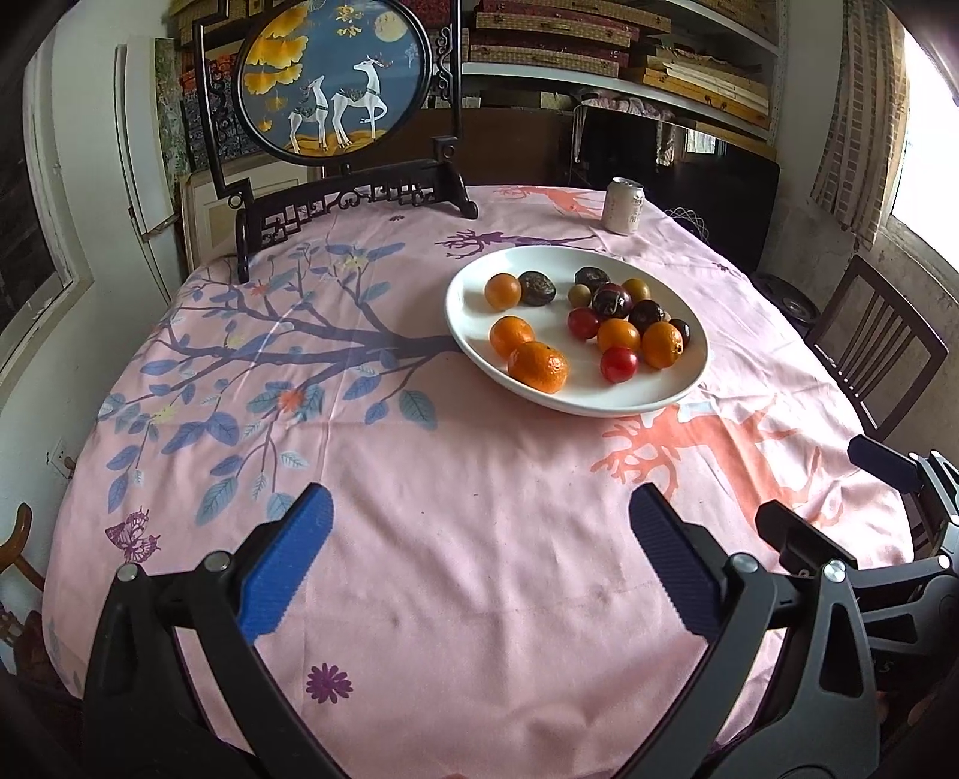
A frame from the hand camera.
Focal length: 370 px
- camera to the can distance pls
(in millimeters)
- about 507 mm
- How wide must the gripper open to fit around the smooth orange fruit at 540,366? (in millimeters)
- about 44 mm
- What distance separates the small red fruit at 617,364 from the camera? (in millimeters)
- about 289 mm
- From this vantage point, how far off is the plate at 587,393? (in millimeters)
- about 291 mm
